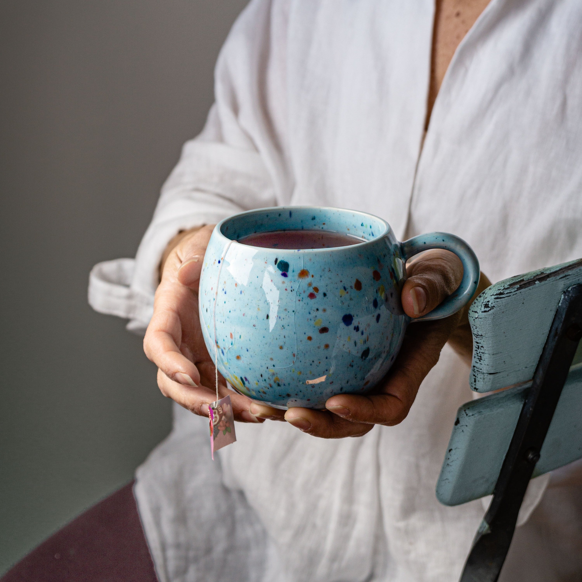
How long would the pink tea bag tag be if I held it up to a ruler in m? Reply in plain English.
Looks like 0.031 m.
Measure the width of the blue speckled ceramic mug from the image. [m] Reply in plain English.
I'd estimate 0.126 m.
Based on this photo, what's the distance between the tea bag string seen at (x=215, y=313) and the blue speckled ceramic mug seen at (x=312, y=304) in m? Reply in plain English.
Roughly 0.049 m in a straight line.
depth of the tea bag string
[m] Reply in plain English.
About 0.377 m from the camera.
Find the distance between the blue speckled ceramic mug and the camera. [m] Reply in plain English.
Maybe 0.356 m.
